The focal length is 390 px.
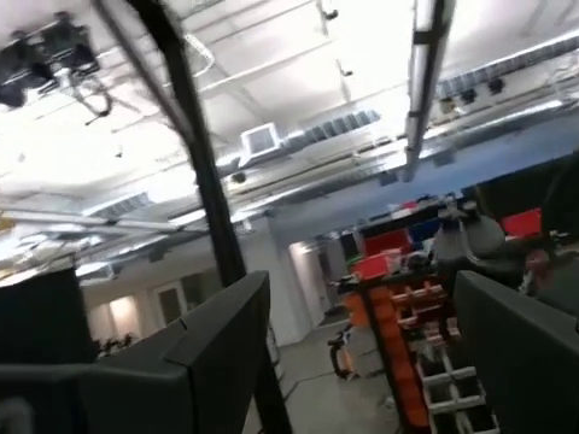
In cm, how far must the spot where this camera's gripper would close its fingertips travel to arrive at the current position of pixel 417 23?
197.4

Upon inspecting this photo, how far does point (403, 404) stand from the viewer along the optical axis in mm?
2386

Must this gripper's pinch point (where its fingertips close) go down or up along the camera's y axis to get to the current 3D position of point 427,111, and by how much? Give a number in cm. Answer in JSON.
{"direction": "up", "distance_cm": 82.9}

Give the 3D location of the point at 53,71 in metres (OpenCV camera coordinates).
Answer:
(-1.370, -0.850, 2.392)

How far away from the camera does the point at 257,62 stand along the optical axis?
10.212ft

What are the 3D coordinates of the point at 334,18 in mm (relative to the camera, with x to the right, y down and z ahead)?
(330, -1426, 2778)

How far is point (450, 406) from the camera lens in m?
1.939

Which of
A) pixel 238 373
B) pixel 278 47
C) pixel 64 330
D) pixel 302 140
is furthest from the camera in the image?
pixel 302 140

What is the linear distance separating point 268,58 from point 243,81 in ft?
0.980

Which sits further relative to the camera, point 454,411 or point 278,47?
point 278,47

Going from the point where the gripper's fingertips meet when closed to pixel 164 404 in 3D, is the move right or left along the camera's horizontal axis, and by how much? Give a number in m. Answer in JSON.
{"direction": "left", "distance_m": 0.036}

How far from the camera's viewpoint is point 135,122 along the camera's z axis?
11.297ft

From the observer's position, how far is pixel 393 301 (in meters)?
2.165

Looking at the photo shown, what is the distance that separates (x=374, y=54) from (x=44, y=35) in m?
2.378

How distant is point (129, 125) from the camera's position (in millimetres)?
3464

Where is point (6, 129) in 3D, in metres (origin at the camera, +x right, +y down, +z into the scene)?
(-2.105, -0.654, 3.091)

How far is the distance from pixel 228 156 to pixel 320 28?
1.783 meters

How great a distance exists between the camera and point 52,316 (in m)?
1.771

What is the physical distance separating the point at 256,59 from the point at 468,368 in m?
2.598

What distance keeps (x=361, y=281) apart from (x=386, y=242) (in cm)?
163.7

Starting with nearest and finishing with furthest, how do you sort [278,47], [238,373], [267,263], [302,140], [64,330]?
1. [238,373]
2. [64,330]
3. [278,47]
4. [302,140]
5. [267,263]

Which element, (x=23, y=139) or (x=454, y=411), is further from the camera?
(x=23, y=139)

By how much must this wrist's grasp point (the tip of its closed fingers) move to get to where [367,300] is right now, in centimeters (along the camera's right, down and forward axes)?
(48.8, 52.4, 238.3)

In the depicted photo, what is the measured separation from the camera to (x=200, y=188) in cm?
64.4

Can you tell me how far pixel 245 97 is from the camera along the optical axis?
3563mm

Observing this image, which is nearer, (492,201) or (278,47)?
(278,47)

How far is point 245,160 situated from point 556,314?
4.200 metres
